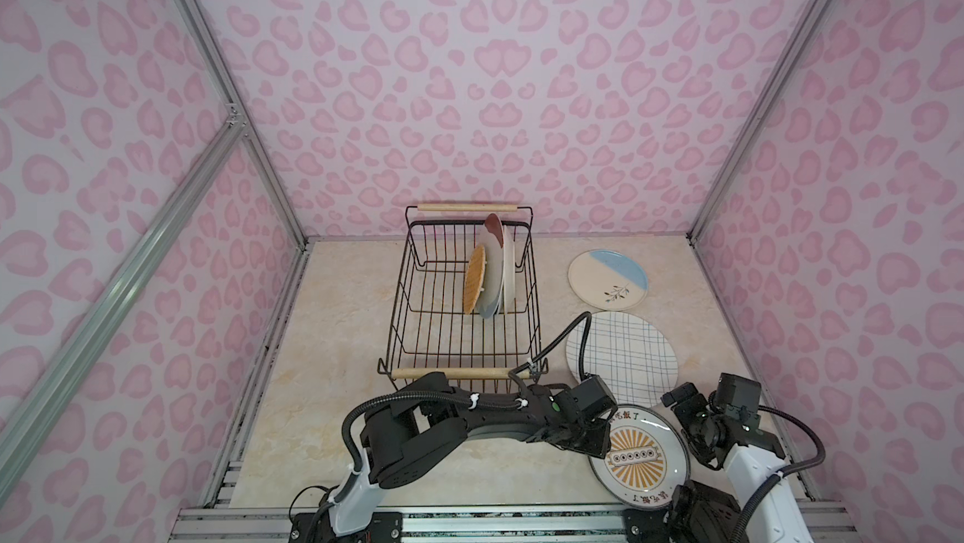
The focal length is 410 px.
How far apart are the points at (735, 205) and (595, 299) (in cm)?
44.9
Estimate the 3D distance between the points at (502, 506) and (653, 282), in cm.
69.0
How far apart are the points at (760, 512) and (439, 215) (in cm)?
95.1
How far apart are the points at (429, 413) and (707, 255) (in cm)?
104.1
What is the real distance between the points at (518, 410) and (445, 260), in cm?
62.0
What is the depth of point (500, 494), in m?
0.80
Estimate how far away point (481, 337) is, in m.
0.99
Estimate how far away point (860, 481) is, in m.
0.74
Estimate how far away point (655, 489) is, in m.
0.79
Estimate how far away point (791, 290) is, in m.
0.91
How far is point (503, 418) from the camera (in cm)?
55.5
